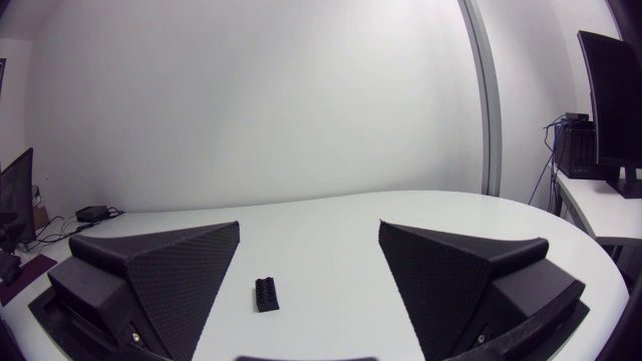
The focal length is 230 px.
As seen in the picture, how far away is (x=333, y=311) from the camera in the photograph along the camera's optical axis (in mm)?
276

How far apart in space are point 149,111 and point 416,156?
1.067m

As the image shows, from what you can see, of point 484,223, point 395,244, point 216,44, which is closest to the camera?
point 395,244

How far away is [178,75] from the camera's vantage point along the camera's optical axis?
0.714m

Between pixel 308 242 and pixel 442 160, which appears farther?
pixel 442 160

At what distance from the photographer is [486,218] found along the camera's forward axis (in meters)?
0.431

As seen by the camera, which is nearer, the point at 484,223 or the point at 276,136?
the point at 484,223

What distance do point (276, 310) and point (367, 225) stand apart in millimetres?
321

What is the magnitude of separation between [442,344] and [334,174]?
747 millimetres

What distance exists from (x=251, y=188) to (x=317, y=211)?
0.905 feet

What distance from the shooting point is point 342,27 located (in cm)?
68.5

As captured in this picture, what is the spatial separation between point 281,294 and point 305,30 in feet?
2.531

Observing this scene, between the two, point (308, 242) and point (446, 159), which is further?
point (446, 159)

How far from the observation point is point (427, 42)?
688 millimetres

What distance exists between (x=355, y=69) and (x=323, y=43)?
0.143 meters

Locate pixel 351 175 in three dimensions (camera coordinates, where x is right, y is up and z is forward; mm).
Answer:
(138, -25, 799)

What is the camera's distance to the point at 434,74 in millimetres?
716

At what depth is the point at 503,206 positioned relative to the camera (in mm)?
458

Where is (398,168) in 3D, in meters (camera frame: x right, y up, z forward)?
(0.314, 0.000, 0.793)

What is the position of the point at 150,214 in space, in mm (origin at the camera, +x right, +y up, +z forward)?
(-715, -200, 814)

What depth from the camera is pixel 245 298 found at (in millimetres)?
318

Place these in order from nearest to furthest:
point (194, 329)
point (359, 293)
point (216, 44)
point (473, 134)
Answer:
point (194, 329) → point (359, 293) → point (216, 44) → point (473, 134)

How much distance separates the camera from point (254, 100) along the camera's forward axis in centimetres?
74.2
